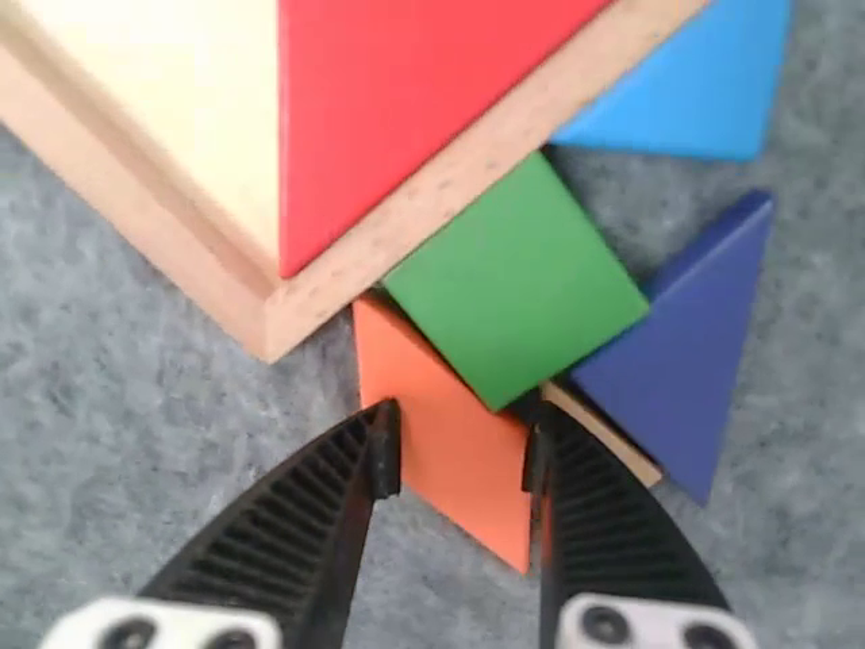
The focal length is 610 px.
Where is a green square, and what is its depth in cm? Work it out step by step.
Location: (515, 284)
Edges: (441, 354), (595, 229)
Size in pixels = √((595 − 441)² + (354 − 229)²) = 198 px
True size ≈ 3.5 cm
Depth = focal length × true size / size in pixels = 610 × 3.5 / 198 = 10.8 cm
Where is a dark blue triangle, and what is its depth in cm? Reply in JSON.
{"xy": [683, 367], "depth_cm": 11.8}
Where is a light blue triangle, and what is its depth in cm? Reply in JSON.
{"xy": [689, 88], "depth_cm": 9.6}
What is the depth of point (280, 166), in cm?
10.0
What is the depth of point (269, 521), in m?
0.090
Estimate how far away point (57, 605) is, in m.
0.146
